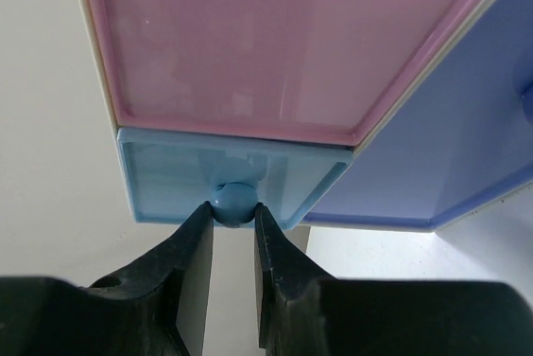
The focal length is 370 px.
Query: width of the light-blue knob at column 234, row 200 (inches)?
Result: 0.6 inches.
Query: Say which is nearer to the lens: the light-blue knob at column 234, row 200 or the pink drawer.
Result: The pink drawer.
